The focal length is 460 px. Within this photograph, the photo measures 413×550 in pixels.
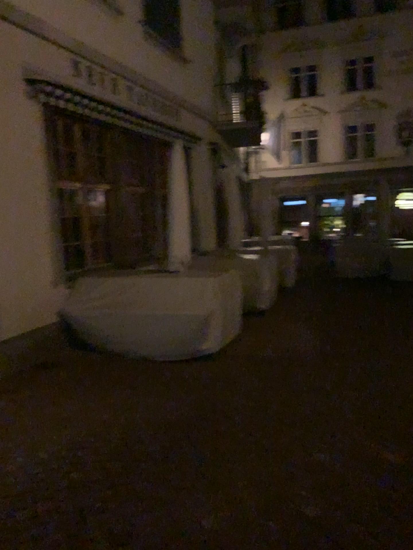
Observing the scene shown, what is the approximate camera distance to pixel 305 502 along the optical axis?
2584 millimetres

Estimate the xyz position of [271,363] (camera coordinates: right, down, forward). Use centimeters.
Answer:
(70, 101, 492)

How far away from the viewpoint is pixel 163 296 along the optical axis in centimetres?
496

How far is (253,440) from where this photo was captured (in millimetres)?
3258

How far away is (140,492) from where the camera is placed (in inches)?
104

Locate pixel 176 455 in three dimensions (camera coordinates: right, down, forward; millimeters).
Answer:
(-191, 1224, 3025)

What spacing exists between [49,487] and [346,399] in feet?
8.26

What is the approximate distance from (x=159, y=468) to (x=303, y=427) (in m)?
1.19

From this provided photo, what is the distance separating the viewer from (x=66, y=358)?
4984 millimetres

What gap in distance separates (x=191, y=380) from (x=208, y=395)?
0.41 meters

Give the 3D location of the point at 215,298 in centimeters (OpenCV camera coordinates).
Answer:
(10, 31, 481)

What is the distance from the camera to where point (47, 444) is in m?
3.16

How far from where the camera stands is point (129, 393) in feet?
13.4

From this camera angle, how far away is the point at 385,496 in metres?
2.67

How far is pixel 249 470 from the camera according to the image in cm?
288

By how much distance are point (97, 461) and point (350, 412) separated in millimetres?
2052
